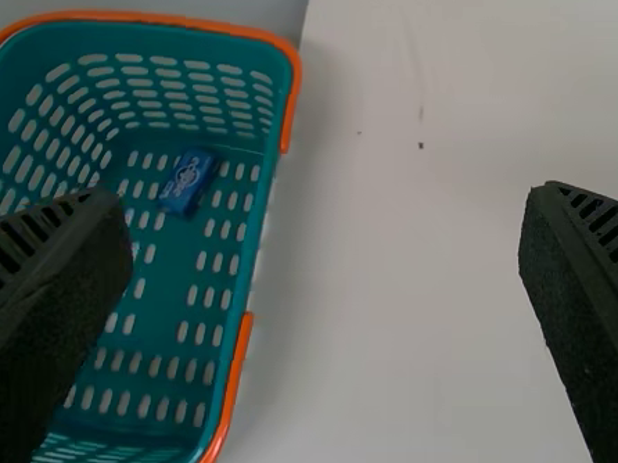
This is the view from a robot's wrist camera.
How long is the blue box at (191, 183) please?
0.078 m
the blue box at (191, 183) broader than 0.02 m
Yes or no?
yes
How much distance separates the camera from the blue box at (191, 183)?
0.599 m
